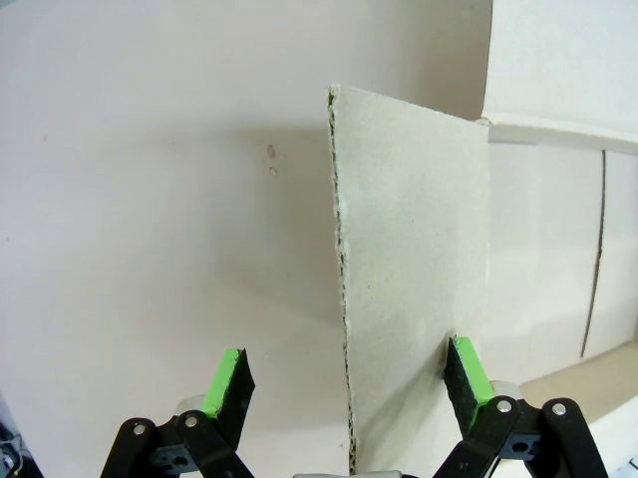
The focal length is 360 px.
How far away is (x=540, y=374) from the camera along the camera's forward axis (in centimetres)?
32.7

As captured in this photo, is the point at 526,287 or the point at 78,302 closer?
the point at 78,302

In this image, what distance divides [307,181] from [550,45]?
0.613 ft

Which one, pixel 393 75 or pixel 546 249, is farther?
pixel 546 249

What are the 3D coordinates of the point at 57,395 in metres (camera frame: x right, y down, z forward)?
(-0.256, 0.148, 0.266)

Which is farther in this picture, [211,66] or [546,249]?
[546,249]

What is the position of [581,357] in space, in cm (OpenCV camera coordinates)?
(31.0, 13.3, 33.3)

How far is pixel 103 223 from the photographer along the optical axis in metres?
0.246

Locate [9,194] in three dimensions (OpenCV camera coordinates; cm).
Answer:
(-26.6, -4.3, 22.7)

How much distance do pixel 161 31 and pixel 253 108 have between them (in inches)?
3.87

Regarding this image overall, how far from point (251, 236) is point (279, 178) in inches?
1.84

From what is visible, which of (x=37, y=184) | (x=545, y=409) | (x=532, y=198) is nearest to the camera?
(x=545, y=409)

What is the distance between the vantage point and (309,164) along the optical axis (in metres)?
0.258

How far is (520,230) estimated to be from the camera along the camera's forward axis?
0.944ft

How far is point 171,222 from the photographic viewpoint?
0.253 metres

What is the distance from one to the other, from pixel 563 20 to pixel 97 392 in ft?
1.469

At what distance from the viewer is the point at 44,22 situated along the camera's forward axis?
0.201 m

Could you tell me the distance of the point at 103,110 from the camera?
0.229 meters

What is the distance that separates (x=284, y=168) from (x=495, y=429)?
21.7cm

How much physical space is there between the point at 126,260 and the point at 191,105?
0.128 metres

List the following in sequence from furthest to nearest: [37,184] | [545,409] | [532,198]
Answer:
[532,198] → [37,184] → [545,409]

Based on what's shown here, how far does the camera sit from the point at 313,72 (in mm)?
245

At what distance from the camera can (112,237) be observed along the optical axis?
24.9 cm
